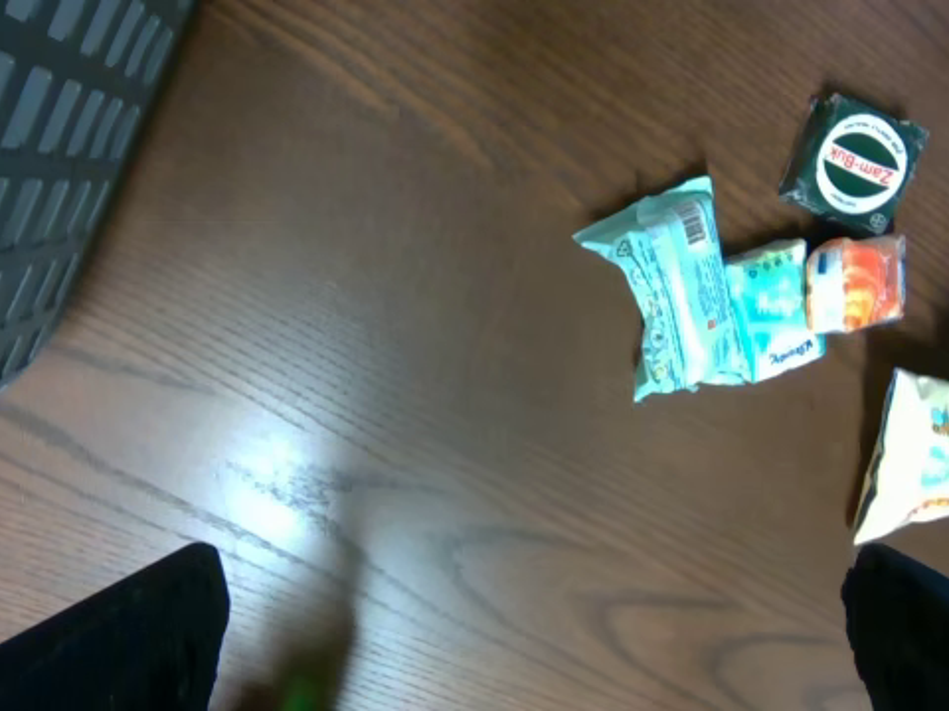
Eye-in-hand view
[request] Distance, the snack bag @ [853, 267] to the teal packet @ [659, 237]?
Options: 18 cm | 11 cm | 5 cm | 7 cm
[reply] 11 cm
[request] Does a 11 cm opening suffice to grasp the snack bag @ [853, 267] across its width?
Options: No | Yes
[reply] Yes
[request] Estimate the distance from the camera to the snack bag @ [853, 267].
Options: 9 cm | 36 cm | 17 cm | 4 cm
[reply] 36 cm
[request] The grey slotted basket @ [26, 76] — depth?
Options: 20 cm | 11 cm | 7 cm
[reply] 20 cm
[request] Let me know the depth of the teal packet @ [659, 237].
Options: 21 cm | 35 cm
[reply] 35 cm
